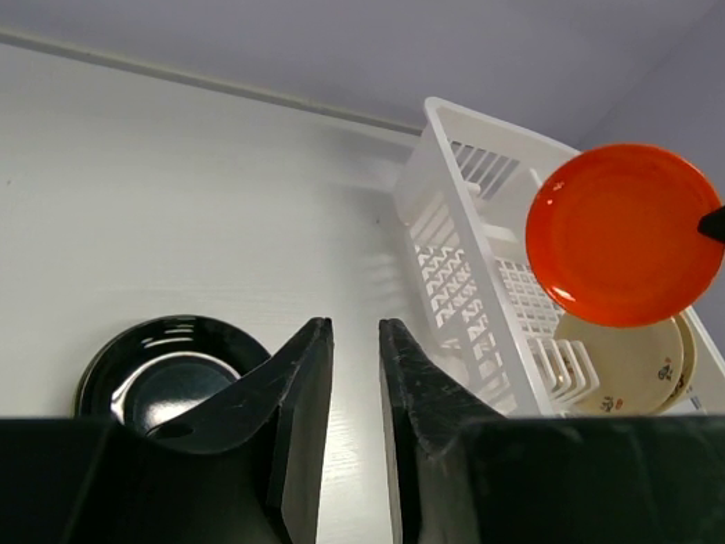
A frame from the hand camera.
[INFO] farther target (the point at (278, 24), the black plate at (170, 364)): point at (278, 24)
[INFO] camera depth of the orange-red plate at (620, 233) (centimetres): 45.9
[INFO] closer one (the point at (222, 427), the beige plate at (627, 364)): point at (222, 427)
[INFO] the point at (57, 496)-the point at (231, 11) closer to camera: point at (57, 496)
